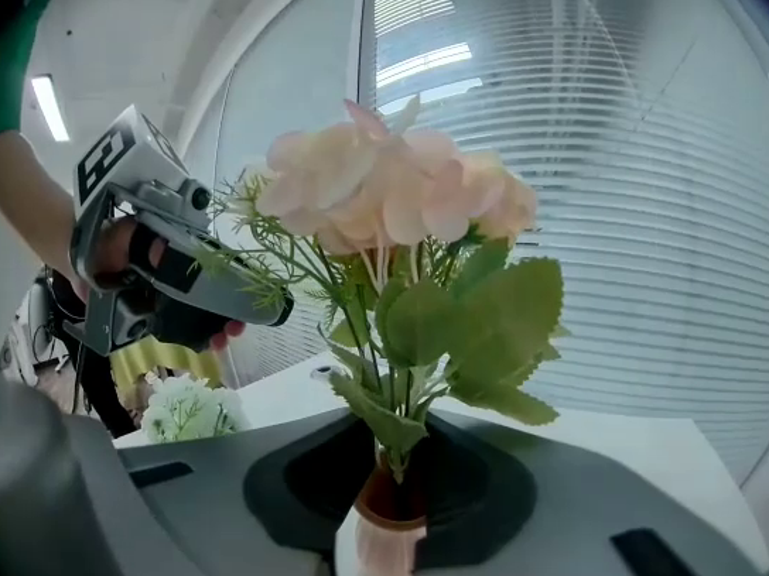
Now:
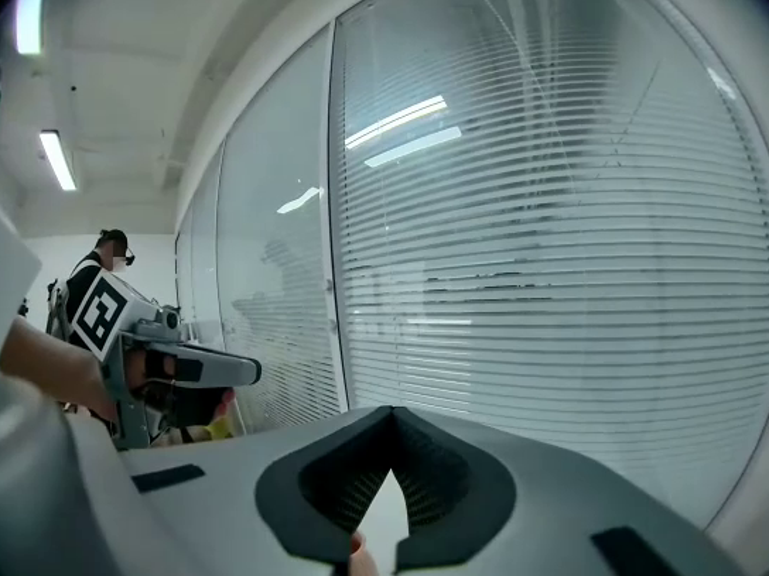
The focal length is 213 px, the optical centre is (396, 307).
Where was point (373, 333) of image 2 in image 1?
hidden
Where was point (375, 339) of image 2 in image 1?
hidden
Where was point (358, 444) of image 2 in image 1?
on the gripper
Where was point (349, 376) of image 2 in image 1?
hidden
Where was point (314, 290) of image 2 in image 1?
hidden
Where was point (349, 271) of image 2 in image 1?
hidden
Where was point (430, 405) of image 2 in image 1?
hidden
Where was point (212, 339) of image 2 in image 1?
hidden
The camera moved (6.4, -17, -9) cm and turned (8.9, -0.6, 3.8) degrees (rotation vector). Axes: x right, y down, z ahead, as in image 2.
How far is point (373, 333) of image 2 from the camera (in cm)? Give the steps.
In image 1: hidden, so can't triangulate
Estimated depth ≈ 51.5 cm
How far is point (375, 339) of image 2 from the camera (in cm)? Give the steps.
In image 1: hidden, so can't triangulate
Estimated depth ≈ 51.5 cm
